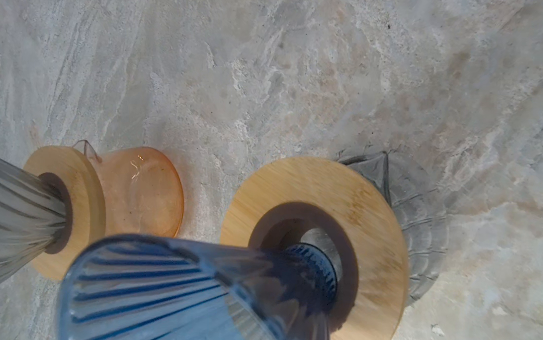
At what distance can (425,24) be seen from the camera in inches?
8.81

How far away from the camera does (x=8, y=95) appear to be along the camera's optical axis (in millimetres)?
558

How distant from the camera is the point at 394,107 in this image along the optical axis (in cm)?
23.6

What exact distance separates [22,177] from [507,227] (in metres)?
0.327

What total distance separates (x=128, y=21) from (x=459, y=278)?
41.0cm

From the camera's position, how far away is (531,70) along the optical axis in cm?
18.6

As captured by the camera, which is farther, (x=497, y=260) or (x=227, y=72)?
(x=227, y=72)

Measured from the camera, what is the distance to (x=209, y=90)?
33.8cm

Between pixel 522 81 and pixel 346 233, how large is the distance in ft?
0.510

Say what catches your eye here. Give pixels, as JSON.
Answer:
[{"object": "clear dripper", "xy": [16, 213]}]

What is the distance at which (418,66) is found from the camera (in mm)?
226

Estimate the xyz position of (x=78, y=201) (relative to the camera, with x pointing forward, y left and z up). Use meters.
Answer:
(0.273, 0.139, -0.023)

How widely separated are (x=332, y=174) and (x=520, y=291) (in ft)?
0.506

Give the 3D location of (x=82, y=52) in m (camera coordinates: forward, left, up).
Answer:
(0.454, 0.222, 0.133)

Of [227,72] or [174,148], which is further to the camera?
[174,148]

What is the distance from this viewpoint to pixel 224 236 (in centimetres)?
18.2

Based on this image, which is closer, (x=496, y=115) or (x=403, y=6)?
(x=496, y=115)

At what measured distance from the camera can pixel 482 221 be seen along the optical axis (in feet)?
0.657
